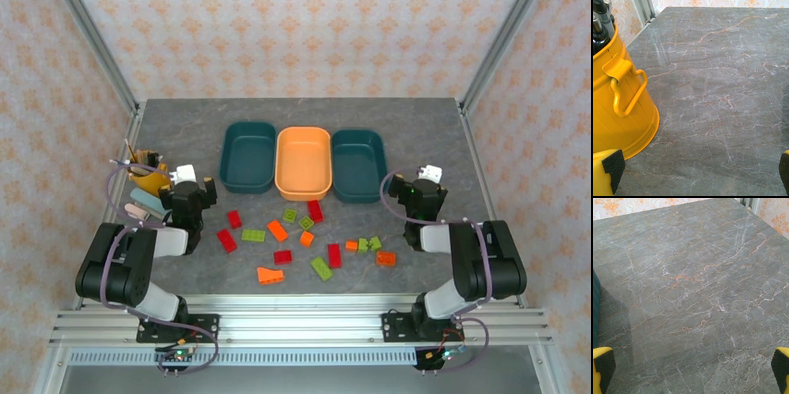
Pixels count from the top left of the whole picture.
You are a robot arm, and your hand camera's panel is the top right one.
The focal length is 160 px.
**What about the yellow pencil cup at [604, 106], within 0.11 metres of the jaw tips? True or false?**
True

